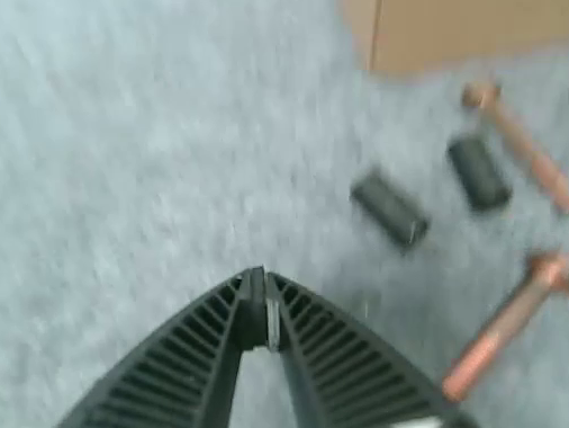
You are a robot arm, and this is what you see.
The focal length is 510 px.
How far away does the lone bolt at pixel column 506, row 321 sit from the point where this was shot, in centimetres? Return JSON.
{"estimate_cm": 19.8}
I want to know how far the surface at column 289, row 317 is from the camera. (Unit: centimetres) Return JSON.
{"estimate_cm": 11.0}
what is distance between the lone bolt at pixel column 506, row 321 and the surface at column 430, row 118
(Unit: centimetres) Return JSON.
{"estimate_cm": 10.8}
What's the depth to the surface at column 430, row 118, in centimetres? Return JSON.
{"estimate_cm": 25.6}
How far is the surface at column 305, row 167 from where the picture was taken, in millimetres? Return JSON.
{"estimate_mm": 246}
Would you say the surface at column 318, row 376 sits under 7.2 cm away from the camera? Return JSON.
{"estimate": false}
